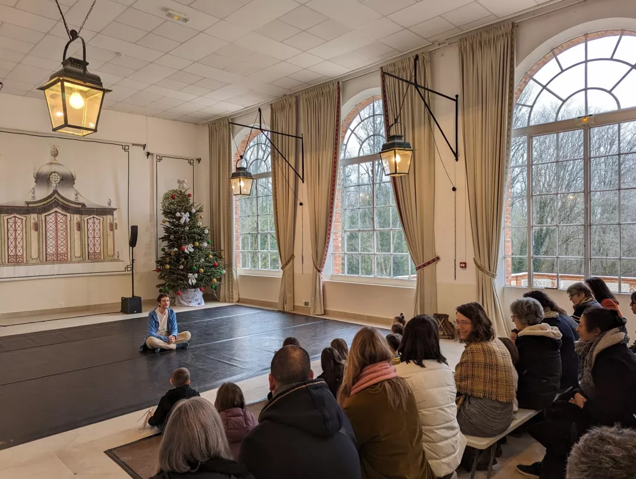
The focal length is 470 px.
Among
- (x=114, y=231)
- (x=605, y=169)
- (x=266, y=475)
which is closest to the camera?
(x=266, y=475)

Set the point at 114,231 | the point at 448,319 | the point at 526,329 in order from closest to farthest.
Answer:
the point at 526,329
the point at 448,319
the point at 114,231

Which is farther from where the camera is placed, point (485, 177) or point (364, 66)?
point (364, 66)

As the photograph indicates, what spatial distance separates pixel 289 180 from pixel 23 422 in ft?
20.6

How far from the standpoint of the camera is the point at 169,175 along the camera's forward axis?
11039 millimetres

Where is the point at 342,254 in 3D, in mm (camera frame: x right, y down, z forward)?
(450, 276, 8703)

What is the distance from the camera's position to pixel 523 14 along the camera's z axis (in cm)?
586

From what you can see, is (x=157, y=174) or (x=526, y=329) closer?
(x=526, y=329)

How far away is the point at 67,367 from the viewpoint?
5.45m

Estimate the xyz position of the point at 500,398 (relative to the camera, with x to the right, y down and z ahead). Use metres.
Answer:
(1.02, 0.88, 2.61)

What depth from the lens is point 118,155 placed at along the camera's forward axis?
1021 centimetres

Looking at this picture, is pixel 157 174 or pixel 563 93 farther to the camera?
pixel 157 174

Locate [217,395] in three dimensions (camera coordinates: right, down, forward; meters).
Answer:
(-0.61, 0.95, 2.84)

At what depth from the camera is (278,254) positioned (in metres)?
9.94

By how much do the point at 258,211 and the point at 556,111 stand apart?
6.35m

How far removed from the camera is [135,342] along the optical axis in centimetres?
670

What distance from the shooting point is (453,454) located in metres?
2.29

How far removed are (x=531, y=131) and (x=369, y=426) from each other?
5468mm

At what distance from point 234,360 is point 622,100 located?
18.0 feet

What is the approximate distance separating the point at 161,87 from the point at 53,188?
3.03m

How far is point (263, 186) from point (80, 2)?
5.37m

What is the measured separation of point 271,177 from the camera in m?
9.70

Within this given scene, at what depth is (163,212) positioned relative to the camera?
10.2m
